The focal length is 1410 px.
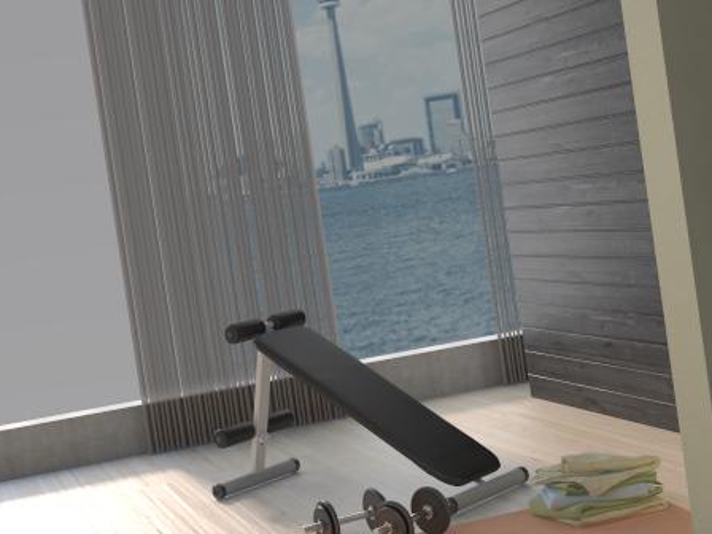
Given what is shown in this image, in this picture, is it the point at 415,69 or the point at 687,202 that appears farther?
the point at 415,69

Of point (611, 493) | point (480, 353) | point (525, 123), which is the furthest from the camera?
point (480, 353)

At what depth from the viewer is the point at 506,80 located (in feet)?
23.6

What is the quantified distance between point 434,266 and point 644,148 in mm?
32908

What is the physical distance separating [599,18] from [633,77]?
6.55 feet

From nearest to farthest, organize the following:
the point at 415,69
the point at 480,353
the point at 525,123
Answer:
1. the point at 525,123
2. the point at 480,353
3. the point at 415,69

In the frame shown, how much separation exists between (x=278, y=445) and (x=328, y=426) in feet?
1.41

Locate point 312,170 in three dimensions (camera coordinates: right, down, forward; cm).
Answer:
(-24, -52, 760)

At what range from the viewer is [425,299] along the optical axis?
37.3 meters

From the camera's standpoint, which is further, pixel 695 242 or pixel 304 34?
pixel 304 34

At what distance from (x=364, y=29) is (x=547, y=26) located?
101 ft

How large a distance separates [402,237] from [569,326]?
99.5 feet

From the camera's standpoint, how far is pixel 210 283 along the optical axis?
7452mm

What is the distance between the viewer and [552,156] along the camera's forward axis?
683 cm

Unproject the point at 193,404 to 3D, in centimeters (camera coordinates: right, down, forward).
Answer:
(-86, 73, 745)

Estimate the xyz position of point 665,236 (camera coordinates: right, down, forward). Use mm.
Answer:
(922, -94, 4244)

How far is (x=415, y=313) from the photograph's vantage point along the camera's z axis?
37.4m

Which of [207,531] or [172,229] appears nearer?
[207,531]

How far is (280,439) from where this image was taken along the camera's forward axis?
730 cm

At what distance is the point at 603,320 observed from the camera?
6608 millimetres

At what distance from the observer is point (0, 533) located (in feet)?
19.7

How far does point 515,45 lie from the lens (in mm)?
7015

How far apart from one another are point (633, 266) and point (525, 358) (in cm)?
192
